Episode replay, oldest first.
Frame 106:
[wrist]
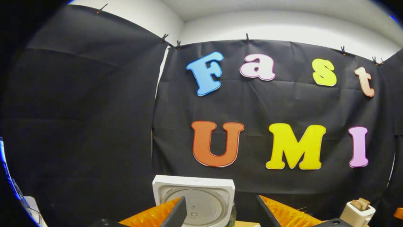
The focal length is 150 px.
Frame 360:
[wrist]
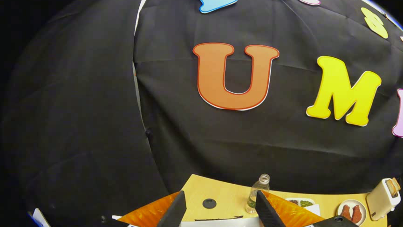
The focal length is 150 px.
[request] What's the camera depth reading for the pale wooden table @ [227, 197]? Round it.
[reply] From where the picture was taken, the pale wooden table @ [227, 197] is about 47 cm away.
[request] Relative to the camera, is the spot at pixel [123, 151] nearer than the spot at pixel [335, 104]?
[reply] nope
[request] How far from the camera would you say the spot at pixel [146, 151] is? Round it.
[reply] The z-distance from the camera to the spot at pixel [146, 151] is 67 cm.
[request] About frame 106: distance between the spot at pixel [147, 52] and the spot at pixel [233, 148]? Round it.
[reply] The spot at pixel [147, 52] and the spot at pixel [233, 148] are 91 cm apart.
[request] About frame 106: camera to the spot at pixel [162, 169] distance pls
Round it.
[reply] Along the camera's viewing axis, the spot at pixel [162, 169] is 87 cm out.
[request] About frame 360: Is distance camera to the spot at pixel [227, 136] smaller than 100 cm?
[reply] yep
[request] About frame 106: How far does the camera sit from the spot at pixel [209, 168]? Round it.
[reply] The depth of the spot at pixel [209, 168] is 78 cm.
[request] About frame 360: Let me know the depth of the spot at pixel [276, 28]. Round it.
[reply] Looking through the camera, the spot at pixel [276, 28] is about 40 cm away.
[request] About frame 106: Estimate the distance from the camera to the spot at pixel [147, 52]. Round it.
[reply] From the lens, the spot at pixel [147, 52] is about 91 cm away.
